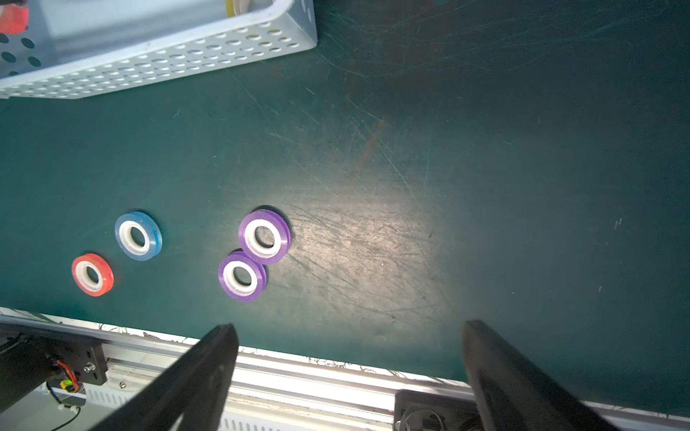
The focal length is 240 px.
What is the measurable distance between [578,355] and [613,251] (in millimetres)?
98

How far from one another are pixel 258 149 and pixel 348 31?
12.3cm

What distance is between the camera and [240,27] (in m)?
0.131

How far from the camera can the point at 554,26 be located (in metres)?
0.172

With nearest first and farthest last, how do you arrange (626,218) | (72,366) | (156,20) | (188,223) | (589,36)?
(589,36)
(626,218)
(156,20)
(188,223)
(72,366)

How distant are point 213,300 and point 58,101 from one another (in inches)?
10.07

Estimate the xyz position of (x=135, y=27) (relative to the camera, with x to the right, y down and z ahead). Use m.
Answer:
(-0.192, -0.154, 0.221)

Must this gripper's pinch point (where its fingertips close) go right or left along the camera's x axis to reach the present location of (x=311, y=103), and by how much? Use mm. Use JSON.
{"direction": "left", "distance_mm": 29}

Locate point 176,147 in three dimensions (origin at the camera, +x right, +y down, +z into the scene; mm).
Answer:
(-170, -57, 246)

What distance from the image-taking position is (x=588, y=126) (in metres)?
0.183

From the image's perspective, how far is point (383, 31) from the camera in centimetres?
19.1

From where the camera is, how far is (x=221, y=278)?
0.870 ft

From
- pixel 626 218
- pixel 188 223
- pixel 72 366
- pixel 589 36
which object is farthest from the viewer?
pixel 72 366

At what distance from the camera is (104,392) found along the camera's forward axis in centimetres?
35.9

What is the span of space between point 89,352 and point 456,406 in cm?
47.7

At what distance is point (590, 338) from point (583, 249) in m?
0.083

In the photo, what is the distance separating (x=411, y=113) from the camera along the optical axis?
202 millimetres

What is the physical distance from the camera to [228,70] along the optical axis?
21.8 centimetres

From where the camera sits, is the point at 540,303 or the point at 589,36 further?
the point at 540,303

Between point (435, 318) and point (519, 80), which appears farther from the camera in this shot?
point (435, 318)

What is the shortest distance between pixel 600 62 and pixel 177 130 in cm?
35.8

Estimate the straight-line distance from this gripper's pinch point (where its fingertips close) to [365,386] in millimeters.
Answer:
232

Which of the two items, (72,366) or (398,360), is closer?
(398,360)

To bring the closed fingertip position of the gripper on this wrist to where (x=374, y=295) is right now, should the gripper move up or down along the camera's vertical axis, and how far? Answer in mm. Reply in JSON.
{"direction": "down", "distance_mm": 32}

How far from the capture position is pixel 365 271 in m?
0.243

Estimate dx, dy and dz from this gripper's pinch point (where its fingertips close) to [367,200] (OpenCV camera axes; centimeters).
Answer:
(2.2, -5.7, 13.0)

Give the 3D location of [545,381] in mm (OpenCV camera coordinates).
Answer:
(55, 44, 66)
